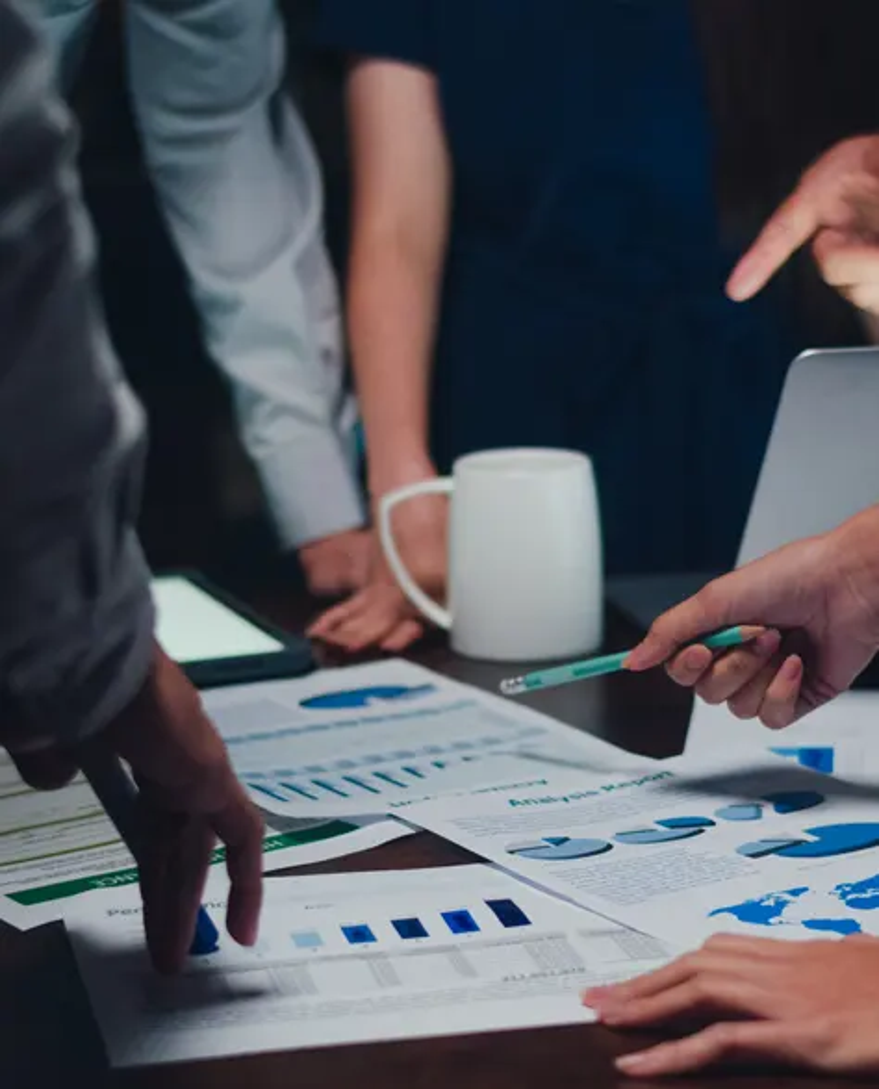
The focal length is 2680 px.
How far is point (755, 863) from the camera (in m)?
1.197
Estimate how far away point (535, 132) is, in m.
1.874
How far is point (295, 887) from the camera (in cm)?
120.1
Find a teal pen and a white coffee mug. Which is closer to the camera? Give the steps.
Teal pen: at (614, 663), depth ≈ 136.1 cm
White coffee mug: at (514, 555), depth ≈ 151.9 cm
Depths: 136.1 < 151.9
Closer to the camera: teal pen
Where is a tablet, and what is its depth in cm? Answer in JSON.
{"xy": [221, 637], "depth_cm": 158.4}
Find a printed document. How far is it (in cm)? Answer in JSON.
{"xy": [351, 967], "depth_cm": 112.0}
